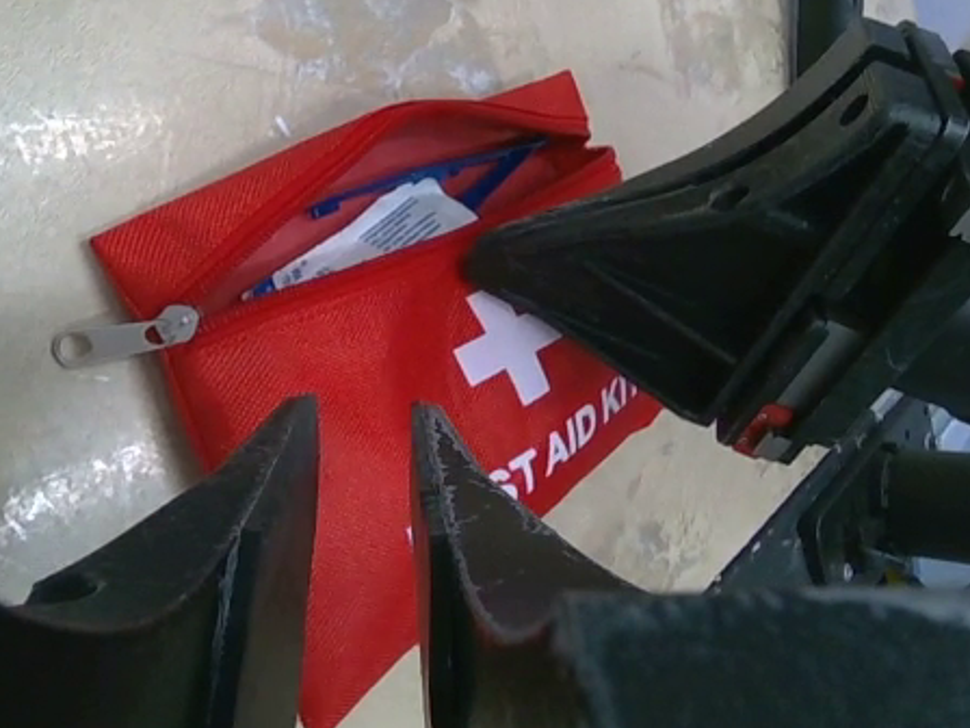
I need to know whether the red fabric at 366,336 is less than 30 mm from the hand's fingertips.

no

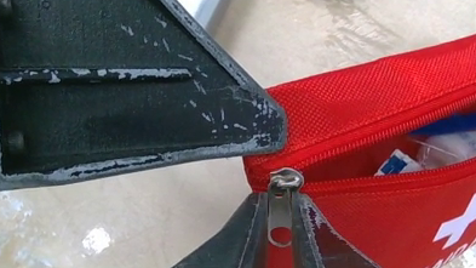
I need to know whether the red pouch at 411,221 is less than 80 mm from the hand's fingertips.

yes

